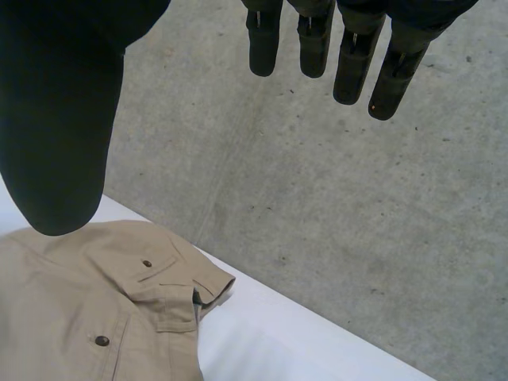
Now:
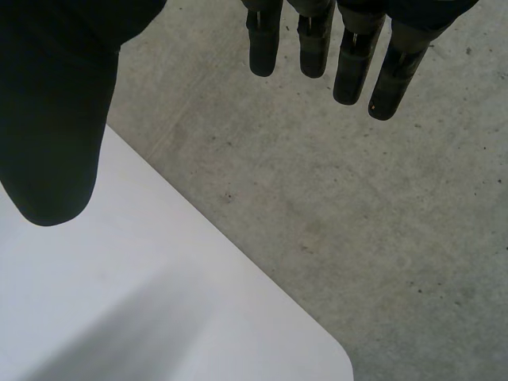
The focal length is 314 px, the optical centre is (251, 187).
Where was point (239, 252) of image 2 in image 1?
[309, 311]
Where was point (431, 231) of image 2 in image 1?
[502, 238]
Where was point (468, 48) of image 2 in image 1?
[468, 57]
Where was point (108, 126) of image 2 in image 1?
[154, 223]
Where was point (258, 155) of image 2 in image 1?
[299, 211]
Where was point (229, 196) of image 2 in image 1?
[283, 258]
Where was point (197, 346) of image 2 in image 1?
out of view
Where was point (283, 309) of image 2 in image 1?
[374, 362]
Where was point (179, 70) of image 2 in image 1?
[205, 155]
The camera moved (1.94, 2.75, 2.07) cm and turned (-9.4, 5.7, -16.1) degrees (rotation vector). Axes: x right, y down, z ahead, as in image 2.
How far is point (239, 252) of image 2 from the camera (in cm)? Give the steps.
Same point in image 1: (309, 311)
Lens distortion: small
Without the rotation = (309, 311) rotated by (9.4, -5.7, 16.1) degrees = (248, 261)
Disparity in x = 248 - 239 = 9 px, too small to triangulate
Estimated depth ≈ 70.6 cm
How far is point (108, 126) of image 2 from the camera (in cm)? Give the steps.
Same point in image 1: (154, 223)
Lens distortion: small
Without the rotation = (154, 223) rotated by (9.4, -5.7, 16.1) degrees = (120, 138)
Disparity in x = 120 - 108 = 12 px
Pixels from centre = 120 - 251 = -131 px
Depth = (focal length × move right - pixels from centre × move ahead) / disparity = (314 × 1.94 - (-131) × 2.07) / 12 = (609.16 - (-271.17)) / 12 = 880.33 / 12 = 73.4 cm
